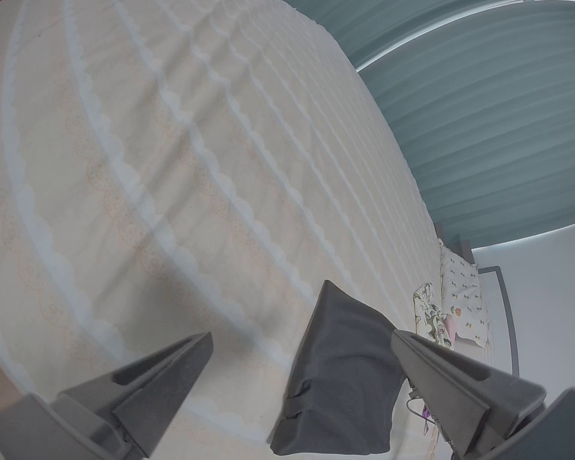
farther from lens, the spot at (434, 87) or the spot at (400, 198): the spot at (434, 87)
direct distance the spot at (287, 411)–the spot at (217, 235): 18.1 cm
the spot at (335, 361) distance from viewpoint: 18.7 cm
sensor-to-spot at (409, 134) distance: 121.0 cm
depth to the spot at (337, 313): 22.1 cm
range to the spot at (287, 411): 14.4 cm
